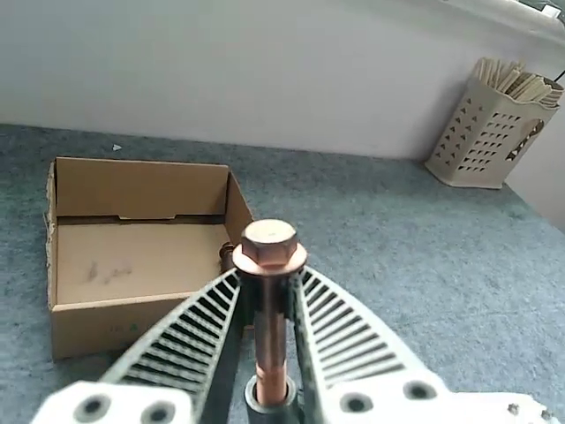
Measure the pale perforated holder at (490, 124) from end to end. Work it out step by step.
Physical span ≈ 14.9 cm
Endpoints: (464, 185), (511, 99)
Span in the image = √((511 − 464)² + (185 − 99)²) = 98 px
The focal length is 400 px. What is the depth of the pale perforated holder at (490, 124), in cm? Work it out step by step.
Distance from the camera = focal length × physical span / span in the image = 400 × 14.9 / 98 = 60.8 cm
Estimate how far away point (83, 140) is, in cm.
44.3
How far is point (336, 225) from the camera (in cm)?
46.4
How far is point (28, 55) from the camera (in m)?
0.39
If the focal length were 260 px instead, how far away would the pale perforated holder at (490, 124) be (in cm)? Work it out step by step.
Distance from the camera = focal length × physical span / span in the image = 260 × 14.9 / 98 = 39.5 cm
